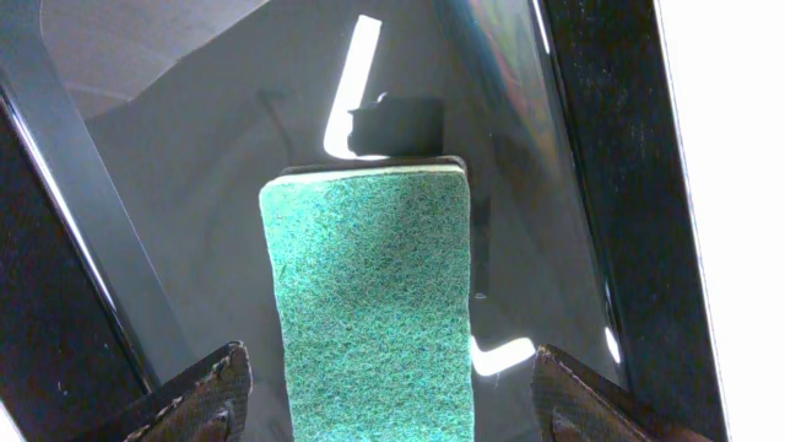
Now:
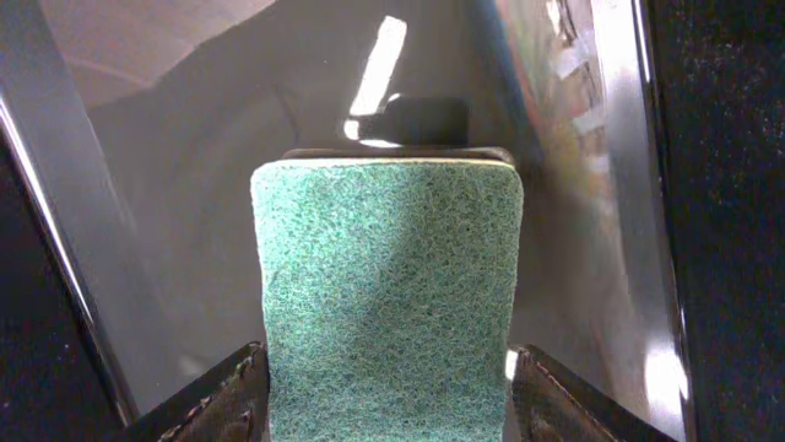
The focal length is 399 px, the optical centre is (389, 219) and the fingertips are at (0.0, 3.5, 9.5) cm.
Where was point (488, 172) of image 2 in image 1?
[441, 178]
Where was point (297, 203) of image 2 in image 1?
[296, 212]
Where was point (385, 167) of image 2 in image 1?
[362, 179]
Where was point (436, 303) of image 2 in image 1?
[409, 281]
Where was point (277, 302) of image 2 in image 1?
[286, 290]
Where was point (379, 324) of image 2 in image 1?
[367, 301]
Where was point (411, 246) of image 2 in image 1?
[387, 238]
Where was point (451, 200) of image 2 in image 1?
[414, 201]
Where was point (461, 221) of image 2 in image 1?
[423, 217]
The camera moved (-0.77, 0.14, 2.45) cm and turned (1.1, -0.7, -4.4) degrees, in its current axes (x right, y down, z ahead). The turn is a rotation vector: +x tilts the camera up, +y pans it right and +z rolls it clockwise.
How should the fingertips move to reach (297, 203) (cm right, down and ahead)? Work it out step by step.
In image 1: (296, 212)
Lens distortion: small
With the camera's turn undone = (296, 212) rotated by (-1.1, 0.7, 4.4) degrees = (302, 213)
Parallax in y = 213 - 203 = 10 px
Pixels from centre = 213 - 219 = -6 px
Depth = (focal length * move down - pixels from centre * move ahead) / parallax = (399 * 0.14 - (-6) * 2.45) / 10 = (55.86 - (-14.7)) / 10 = 70.56 / 10 = 7.1 cm
Right of the camera = (x - centre x) * depth / focal length = (297 - 389) * 7.1 / 399 = -1.6 cm
Down from the camera = (y - centre y) * depth / focal length = (203 - 219) * 7.1 / 399 = -0.3 cm
From the fingertips = (right, down, depth) - fingertips = (-1.6, -0.3, 7.1) - (0.0, 3.5, 9.5) = (-1.6, -3.8, -2.4) cm
Between the fingers? no
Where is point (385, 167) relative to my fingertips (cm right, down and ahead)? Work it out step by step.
In image 1: (362, 179)
Lens distortion: small
With the camera's turn undone = (362, 179) rotated by (-1.1, 0.7, 4.4) degrees = (370, 185)
Parallax in y = 185 - 167 = 18 px
Pixels from centre = 185 - 219 = -34 px
Depth = (focal length * move down - pixels from centre * move ahead) / parallax = (399 * 0.14 - (-34) * 2.45) / 18 = (55.86 - (-83.3)) / 18 = 139.16 / 18 = 7.7 cm
Right of the camera = (x - centre x) * depth / focal length = (385 - 389) * 7.7 / 399 = -0.1 cm
Down from the camera = (y - centre y) * depth / focal length = (167 - 219) * 7.7 / 399 = -1.0 cm
From the fingertips = (right, down, depth) - fingertips = (-0.1, -1.0, 7.7) - (0.0, 3.5, 9.5) = (-0.1, -4.5, -1.8) cm
Between the fingers? no
